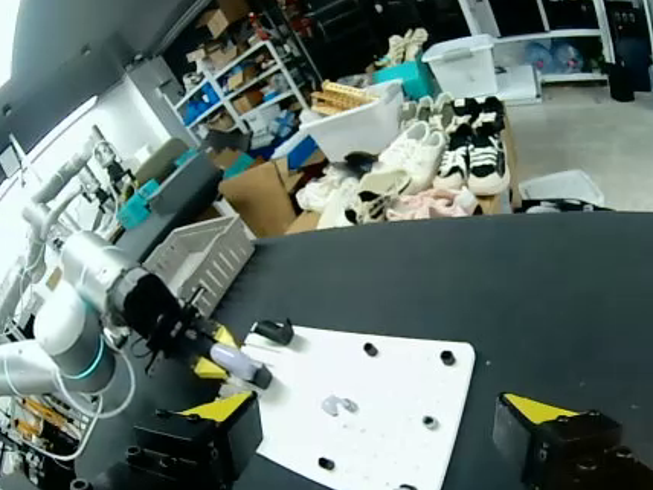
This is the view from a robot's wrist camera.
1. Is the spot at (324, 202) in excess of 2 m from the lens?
no
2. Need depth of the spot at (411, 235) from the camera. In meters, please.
About 0.419 m.
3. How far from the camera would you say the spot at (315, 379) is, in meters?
About 0.318 m from the camera.
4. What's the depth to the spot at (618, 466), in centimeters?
It's 3.4 cm away.
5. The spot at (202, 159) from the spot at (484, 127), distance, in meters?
About 1.270 m, straight-line.
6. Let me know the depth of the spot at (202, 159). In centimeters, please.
I'd estimate 149.7 cm.
